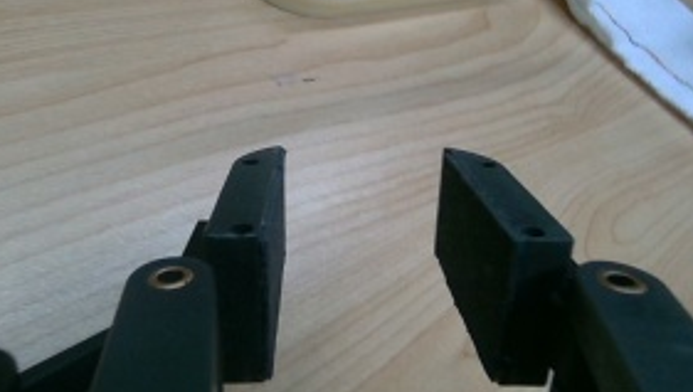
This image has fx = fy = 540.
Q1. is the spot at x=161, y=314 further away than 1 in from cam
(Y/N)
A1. Y

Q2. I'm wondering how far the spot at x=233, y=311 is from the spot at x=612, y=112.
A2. approximately 26.2 cm

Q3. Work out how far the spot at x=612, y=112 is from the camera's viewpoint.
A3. approximately 28.1 cm

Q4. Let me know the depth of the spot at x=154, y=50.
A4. approximately 17.6 cm

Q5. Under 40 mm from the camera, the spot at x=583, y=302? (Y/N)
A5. N

